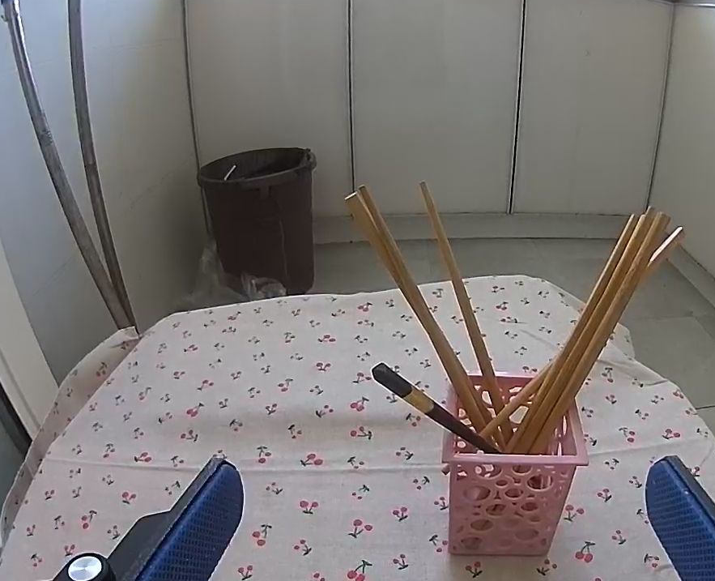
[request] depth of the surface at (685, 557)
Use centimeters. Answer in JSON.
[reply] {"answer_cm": 7.3}
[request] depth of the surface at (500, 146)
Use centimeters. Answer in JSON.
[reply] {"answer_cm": 117.9}
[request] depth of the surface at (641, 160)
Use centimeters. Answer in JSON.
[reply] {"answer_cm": 115.8}
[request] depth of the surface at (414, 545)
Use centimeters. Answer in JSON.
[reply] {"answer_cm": 30.4}
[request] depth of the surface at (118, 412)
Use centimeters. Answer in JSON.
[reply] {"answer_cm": 44.8}
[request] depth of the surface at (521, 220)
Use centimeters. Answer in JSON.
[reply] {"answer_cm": 128.3}
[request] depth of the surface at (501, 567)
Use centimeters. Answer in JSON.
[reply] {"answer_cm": 27.9}
